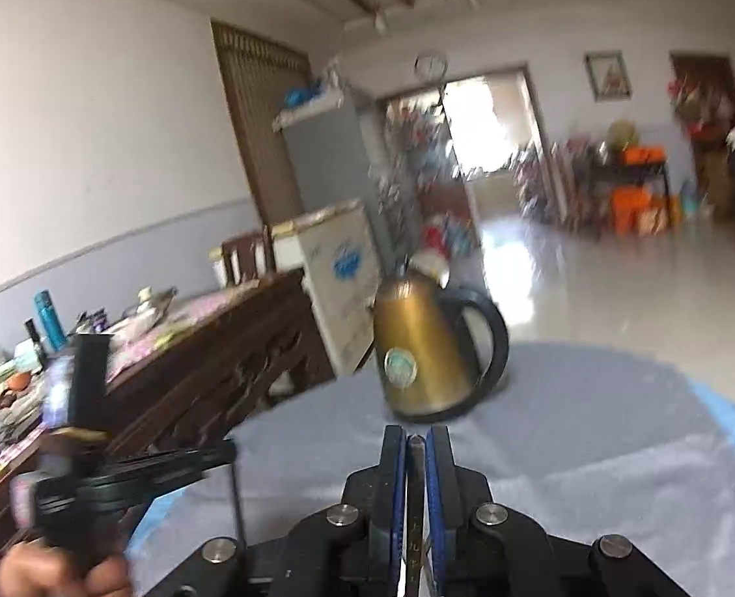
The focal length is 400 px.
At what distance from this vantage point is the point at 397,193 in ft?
11.501

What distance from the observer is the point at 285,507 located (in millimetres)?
456

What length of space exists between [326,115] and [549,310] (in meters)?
2.066

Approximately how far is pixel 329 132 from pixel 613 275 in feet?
7.496

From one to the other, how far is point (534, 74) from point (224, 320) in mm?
4251

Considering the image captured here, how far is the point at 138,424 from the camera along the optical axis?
54.1 cm

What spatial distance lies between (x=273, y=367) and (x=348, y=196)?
2213mm

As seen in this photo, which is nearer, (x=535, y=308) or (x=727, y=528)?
(x=727, y=528)

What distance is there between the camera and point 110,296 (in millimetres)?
1460

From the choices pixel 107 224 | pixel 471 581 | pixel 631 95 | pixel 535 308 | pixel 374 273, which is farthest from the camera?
pixel 631 95

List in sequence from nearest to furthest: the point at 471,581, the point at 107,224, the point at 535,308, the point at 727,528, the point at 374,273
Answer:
the point at 471,581, the point at 727,528, the point at 107,224, the point at 535,308, the point at 374,273

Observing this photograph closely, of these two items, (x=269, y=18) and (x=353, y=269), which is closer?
(x=353, y=269)

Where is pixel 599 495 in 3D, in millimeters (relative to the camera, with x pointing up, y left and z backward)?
(-198, -232, -320)

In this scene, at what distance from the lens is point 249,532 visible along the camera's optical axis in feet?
1.388

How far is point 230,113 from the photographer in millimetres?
2396

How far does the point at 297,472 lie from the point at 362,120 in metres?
2.801

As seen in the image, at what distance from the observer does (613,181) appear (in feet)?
10.726

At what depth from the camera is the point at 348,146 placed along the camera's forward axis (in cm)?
278.8

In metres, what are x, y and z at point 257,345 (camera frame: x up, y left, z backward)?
(-0.100, 0.245, -0.862)

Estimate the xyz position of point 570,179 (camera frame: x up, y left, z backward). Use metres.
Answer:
(1.293, -2.082, -3.678)

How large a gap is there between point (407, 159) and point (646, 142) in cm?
267.3

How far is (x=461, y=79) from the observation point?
12.607 ft

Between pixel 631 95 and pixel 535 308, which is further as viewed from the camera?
pixel 631 95
